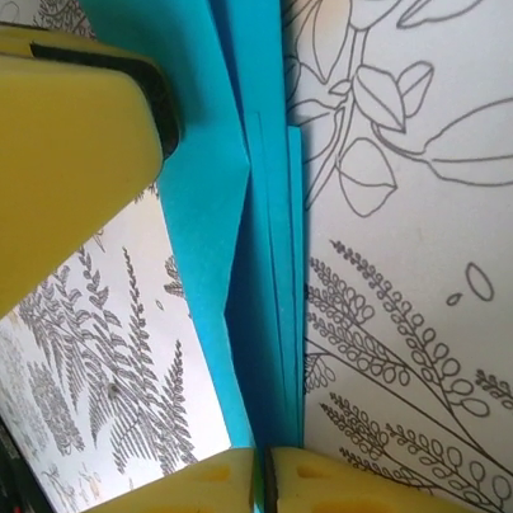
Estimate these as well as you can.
<question>Which direction, left or right, aligns the end effector with the teal paper located at (x=156, y=17)? Tell me briefly.</question>
<answer>Left, judging by the image.</answer>
<question>how far ahead of the gripper tips is the teal paper located at (x=156, y=17) along its axis
(in meters) Tell me briefly.</question>
<answer>0.019 meters more.</answer>
<question>Seen from my wrist camera, is the teal paper located at (x=156, y=17) above or below my line, and how far (meters)? Tell me briefly.</question>
<answer>About 0.077 meters up.</answer>
